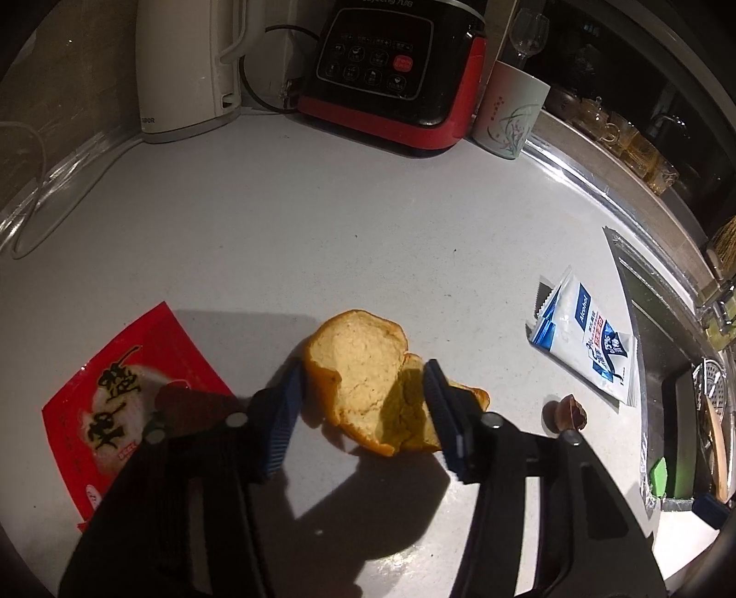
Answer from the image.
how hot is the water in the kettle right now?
Can't tell from a photo
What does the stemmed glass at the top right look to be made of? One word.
Glass
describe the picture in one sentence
A two-jawed gripper is over a piece of orange peel on a white kitchen counter, with a red packet on the left, a white and blue alcohol wipe packet and a small brown shell on the right, and a kettle, a black and red appliance and a mug at the back.
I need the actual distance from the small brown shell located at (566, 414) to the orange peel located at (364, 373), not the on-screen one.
approximately 118 mm
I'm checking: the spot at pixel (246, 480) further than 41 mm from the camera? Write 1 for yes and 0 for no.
1
